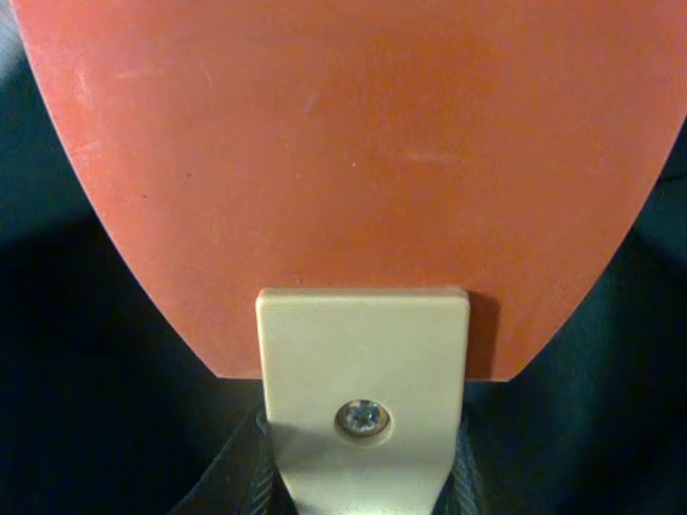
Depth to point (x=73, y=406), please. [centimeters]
15.8 cm
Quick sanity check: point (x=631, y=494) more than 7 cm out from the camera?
Yes
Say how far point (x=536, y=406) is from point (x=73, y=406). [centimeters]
15.9 cm
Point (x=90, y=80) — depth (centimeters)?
6.7 cm
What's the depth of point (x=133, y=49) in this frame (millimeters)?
65 mm
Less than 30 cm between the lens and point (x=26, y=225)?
Yes
